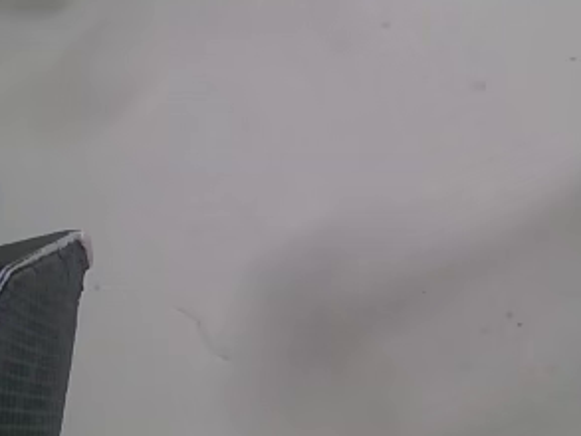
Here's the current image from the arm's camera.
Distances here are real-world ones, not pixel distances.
The spot at 92,147 and the spot at 407,244 sit about 8.4 cm from each other.
Of the two, the spot at 92,147 and the spot at 484,373, the farther is the spot at 92,147.
Seen from the camera, the spot at 407,244 lies at a depth of 14.4 cm.
The spot at 193,119 lies at roughly 17.9 cm from the camera.
